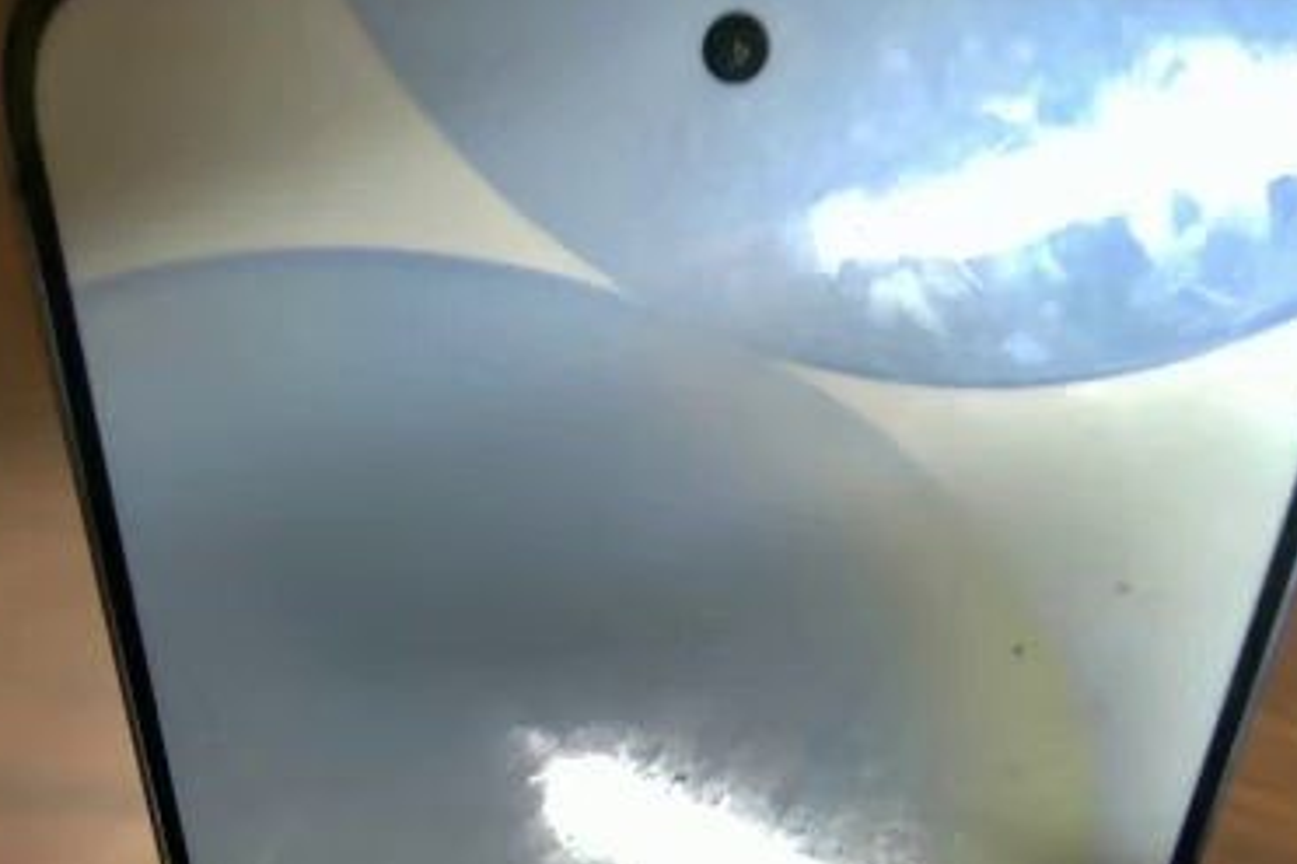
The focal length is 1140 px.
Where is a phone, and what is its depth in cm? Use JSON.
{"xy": [714, 316], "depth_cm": 6.3}
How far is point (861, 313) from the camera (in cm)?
6.3
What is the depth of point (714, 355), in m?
0.064
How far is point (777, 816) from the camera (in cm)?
8.1
